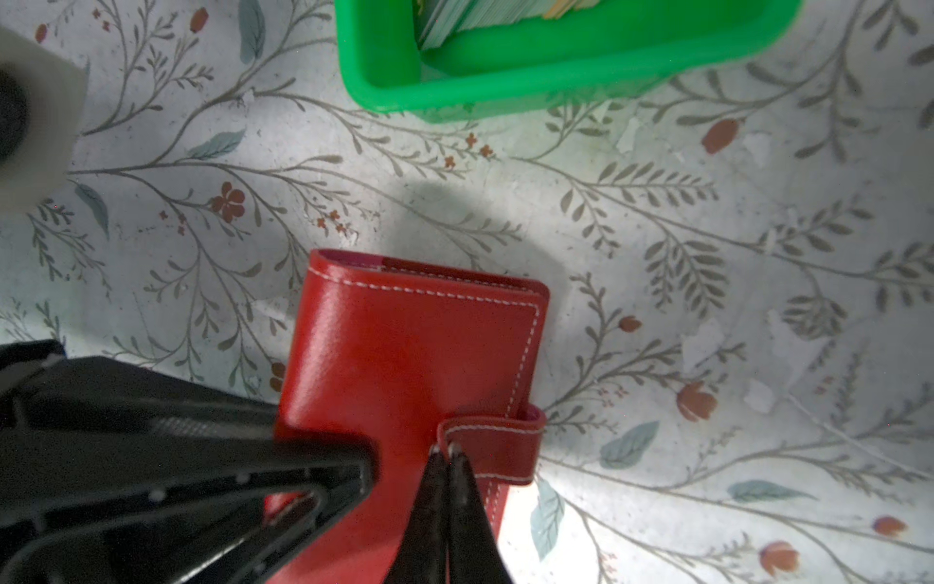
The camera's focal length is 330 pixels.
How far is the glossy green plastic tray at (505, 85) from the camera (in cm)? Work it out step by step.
Physical size ≈ 8.3 cm
Opposite edges: (339, 61), (727, 61)
Size in pixels = 727 − 339 = 388 px
Depth = focal length × physical size / size in pixels = 330 × 8.3 / 388 = 7.1 cm
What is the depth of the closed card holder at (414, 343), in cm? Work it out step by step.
Physical size ≈ 7.8 cm
Opposite edges: (278, 413), (538, 447)
Size in pixels = √((538 − 278)² + (447 − 413)²) = 262 px
Depth = focal length × physical size / size in pixels = 330 × 7.8 / 262 = 9.8 cm
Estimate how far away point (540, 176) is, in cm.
11.1
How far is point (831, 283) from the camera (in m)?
0.099
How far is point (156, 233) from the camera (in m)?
0.144
